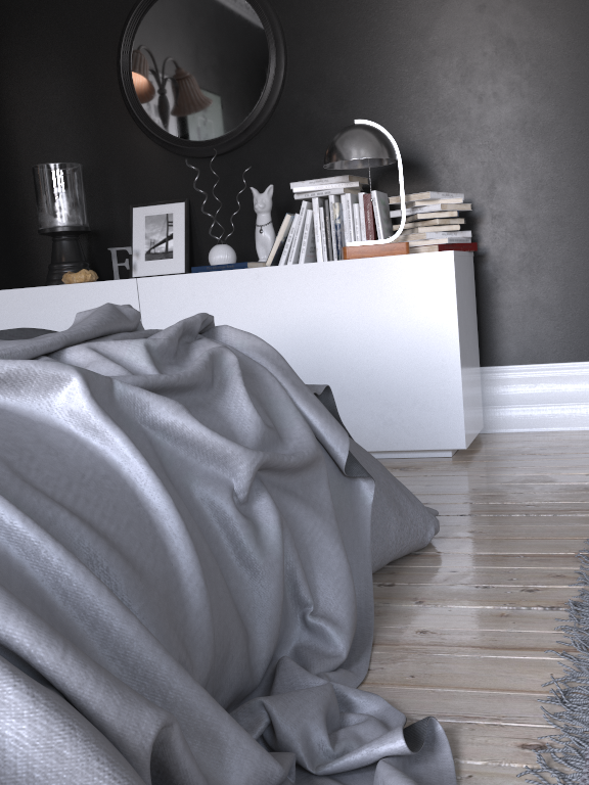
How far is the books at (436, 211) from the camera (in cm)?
416.1
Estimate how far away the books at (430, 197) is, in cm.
413.8
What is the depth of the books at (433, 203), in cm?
417.8
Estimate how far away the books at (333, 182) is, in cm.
430.1
